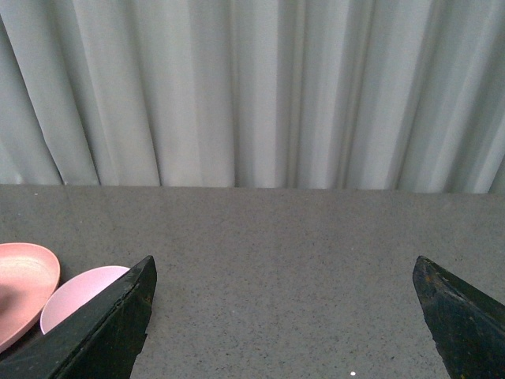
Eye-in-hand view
In the photo, the bowl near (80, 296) is found to the left of the gripper.
In the gripper's frame, the bowl sits relative to its pointing line, up or down, at 260 millimetres down.
The fingertips would come level with the bowl after a forward move of 216 millimetres.
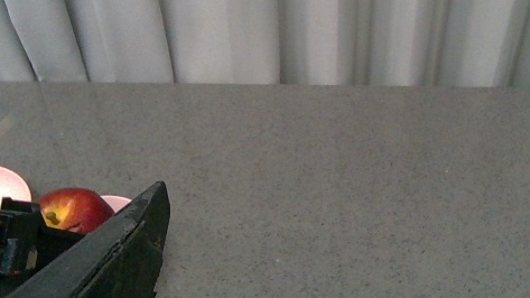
In the photo, the apple near (76, 208) is found to the left of the gripper.
In the gripper's frame, the apple near (76, 208) sits relative to its pointing line, up or down, at 201 millimetres down.
The fingertips would come level with the apple near (76, 208) after a forward move of 197 millimetres.
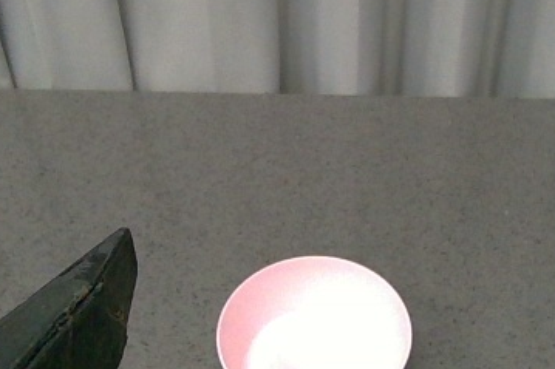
In the photo, the bowl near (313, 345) is found to the left of the gripper.
In the gripper's frame, the bowl sits relative to its pointing line, up or down, at 285 millimetres down.
The fingertips would come level with the bowl after a forward move of 208 millimetres.
